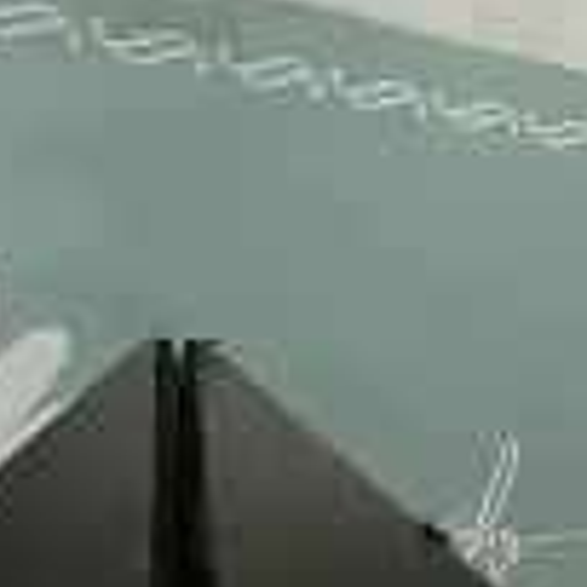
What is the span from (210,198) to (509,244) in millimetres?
98

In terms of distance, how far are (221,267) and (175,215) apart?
0.059 feet

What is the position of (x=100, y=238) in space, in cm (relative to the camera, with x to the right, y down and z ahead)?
(-4.3, -1.2, 30.9)

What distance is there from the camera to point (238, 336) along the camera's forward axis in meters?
0.333

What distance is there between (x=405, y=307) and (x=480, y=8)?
8.4cm

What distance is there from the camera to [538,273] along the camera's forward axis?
39.2 cm

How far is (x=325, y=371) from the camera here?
34.9cm

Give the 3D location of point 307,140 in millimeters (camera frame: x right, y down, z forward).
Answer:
(4, -38, 342)

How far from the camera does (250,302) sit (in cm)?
33.5

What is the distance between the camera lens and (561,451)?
0.401m

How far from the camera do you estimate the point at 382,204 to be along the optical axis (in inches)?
14.07

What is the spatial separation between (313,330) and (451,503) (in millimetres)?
66

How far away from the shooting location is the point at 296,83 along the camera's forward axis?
339mm

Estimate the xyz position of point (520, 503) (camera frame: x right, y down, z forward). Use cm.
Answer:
(6.2, 5.7, 39.2)

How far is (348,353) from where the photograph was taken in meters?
0.353

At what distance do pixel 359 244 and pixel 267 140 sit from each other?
38 mm

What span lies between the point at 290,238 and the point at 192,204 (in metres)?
0.030

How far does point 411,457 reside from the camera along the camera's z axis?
0.368m
